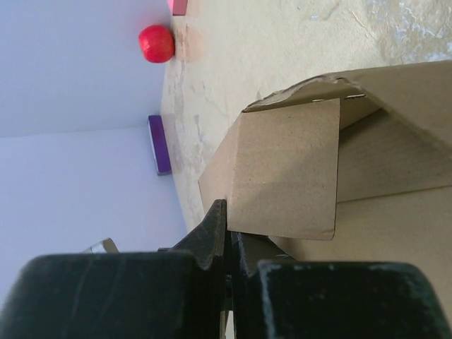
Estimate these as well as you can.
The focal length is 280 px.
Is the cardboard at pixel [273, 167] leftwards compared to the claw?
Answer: no
